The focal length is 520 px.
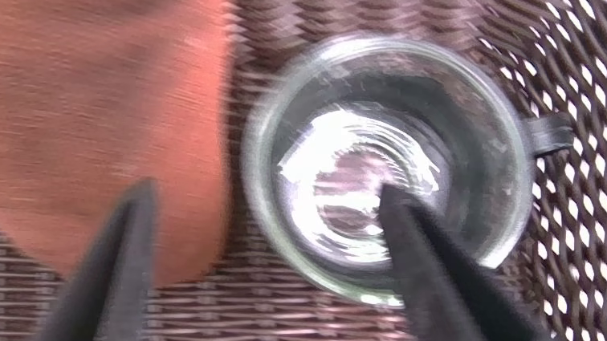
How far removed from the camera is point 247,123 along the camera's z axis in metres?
0.210

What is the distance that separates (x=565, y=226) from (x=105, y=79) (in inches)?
6.25

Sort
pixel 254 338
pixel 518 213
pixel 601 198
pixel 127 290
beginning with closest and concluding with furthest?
pixel 127 290 → pixel 518 213 → pixel 601 198 → pixel 254 338

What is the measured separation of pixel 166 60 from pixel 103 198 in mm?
39

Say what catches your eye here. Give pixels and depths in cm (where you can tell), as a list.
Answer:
- brown towel [58,83]: 10.0 cm
- round clear glass cup [391,168]

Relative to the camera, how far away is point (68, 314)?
84 mm

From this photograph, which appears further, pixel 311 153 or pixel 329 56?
pixel 311 153

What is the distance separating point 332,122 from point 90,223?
92 millimetres

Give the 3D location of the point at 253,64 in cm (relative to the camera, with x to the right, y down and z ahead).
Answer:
(-2.1, -4.2, 20.9)

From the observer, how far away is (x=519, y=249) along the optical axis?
0.209 m

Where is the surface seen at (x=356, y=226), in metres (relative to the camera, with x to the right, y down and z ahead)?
(0.018, 0.020, 0.183)

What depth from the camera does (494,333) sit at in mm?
96

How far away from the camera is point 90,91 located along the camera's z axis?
0.344 feet

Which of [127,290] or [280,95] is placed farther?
[280,95]

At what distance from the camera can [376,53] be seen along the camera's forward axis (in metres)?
0.162

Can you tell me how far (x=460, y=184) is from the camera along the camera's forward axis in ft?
0.569

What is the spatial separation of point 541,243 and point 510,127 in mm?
62

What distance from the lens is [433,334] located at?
101 mm
